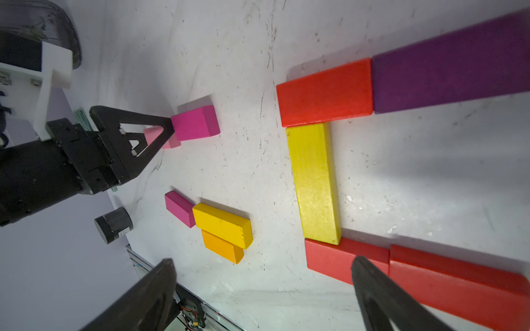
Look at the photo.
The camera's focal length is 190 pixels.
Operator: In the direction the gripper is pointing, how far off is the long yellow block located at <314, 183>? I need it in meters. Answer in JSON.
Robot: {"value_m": 0.056}
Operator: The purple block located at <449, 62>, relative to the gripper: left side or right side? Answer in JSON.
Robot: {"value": "right"}
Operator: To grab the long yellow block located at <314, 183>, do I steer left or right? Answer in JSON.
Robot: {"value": "right"}
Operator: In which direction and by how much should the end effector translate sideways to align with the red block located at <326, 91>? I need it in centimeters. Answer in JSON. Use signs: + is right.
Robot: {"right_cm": 3.9}
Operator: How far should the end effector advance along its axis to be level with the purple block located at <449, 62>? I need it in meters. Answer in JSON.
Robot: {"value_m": 0.031}
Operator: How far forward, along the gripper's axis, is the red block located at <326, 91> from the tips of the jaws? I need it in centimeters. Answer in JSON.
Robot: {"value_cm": 5.9}
